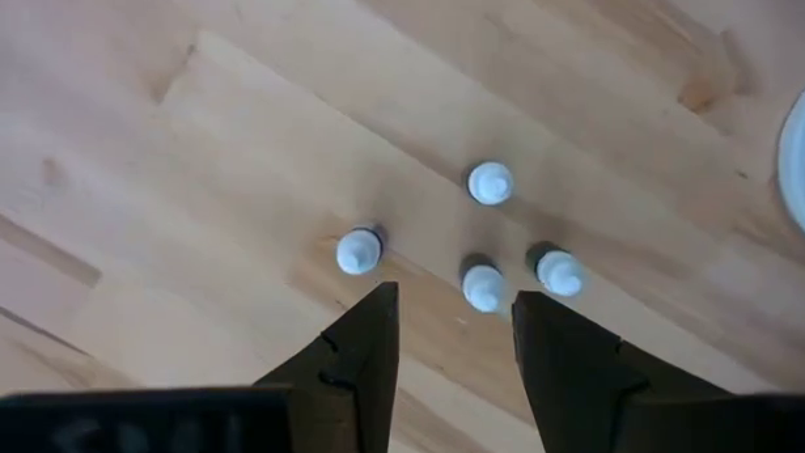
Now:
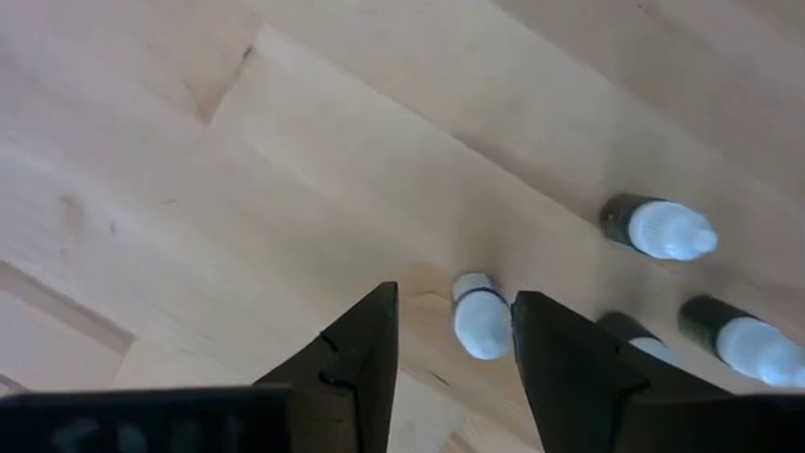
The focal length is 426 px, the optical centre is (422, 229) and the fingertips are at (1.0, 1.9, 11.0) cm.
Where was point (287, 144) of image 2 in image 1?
[223, 122]
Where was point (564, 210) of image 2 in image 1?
[435, 174]
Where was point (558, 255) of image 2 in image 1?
[432, 209]
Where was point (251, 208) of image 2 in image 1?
[196, 173]
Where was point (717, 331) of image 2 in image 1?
[538, 262]
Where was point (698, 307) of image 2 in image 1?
[536, 248]
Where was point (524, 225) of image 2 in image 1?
[405, 186]
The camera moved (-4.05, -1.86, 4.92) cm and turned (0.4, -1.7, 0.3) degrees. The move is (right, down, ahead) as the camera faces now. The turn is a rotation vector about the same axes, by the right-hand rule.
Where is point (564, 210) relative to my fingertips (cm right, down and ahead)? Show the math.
Same point in image 1: (435, 174)
Lens distortion: small
With the camera's turn undone = (435, 174) rotated by (-0.4, 1.7, -0.3) degrees = (447, 177)
Shift in x = 447 - 564 = -117 px
Pixels from centre = 447 - 422 = 25 px
Depth = (focal length × move right - pixels from centre × move ahead) / shift = (426 × (-4.05) - 25 × 4.92) / (-117) = (-1725.3 - 123) / (-117) = -1848.3 / (-117) = 15.8 cm
Right of the camera = (x - centre x) × depth / focal length = (564 - 422) × 15.8 / 426 = 5.3 cm
Down from the camera = (y - centre y) × depth / focal length = (210 - 229) × 15.8 / 426 = -0.7 cm
Offset = (right, down, depth) - fingertips = (5.3, -0.7, 15.8) - (1.0, 1.9, 11.0) = (4.3, -2.6, 4.8) cm
Would the fingertips close on that exact spot? no
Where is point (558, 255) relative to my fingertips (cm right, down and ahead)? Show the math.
Same point in image 1: (432, 209)
Lens distortion: small
With the camera's turn undone = (432, 209) rotated by (-0.4, 1.7, -0.3) degrees = (445, 212)
Shift in x = 445 - 558 = -113 px
Pixels from centre = 445 - 422 = 23 px
Depth = (focal length × move right - pixels from centre × move ahead) / shift = (426 × (-4.05) - 23 × 4.92) / (-113) = (-1725.3 - 113.16) / (-113) = -1838.46 / (-113) = 16.3 cm
Right of the camera = (x - centre x) × depth / focal length = (558 - 422) × 16.3 / 426 = 5.2 cm
Down from the camera = (y - centre y) × depth / focal length = (255 - 229) × 16.3 / 426 = 1.0 cm
Offset = (right, down, depth) - fingertips = (5.2, 1.0, 16.3) - (1.0, 1.9, 11.0) = (4.2, -0.9, 5.3) cm
Would the fingertips close on that exact spot? no
